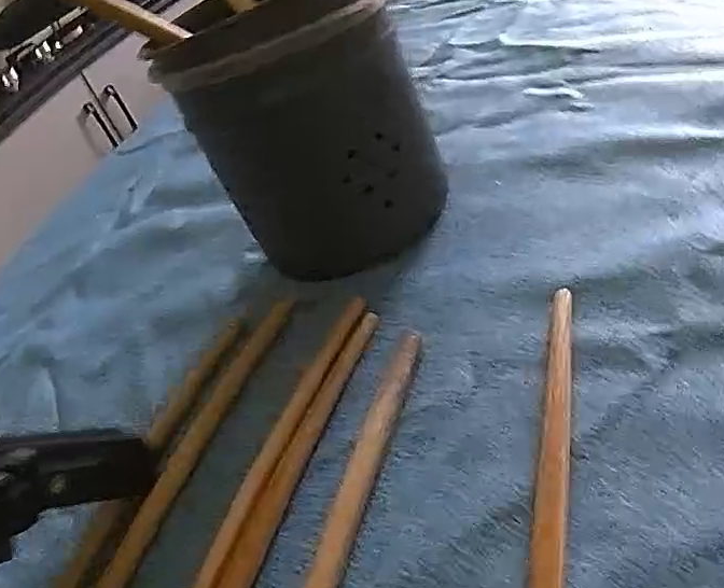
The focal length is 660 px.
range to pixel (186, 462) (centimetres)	19.5
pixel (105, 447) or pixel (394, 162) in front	pixel (105, 447)
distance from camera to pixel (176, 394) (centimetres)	22.6
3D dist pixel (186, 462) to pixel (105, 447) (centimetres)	2.7
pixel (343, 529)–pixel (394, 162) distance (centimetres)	12.1
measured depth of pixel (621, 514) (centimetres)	12.6
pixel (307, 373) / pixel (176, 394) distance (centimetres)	5.8
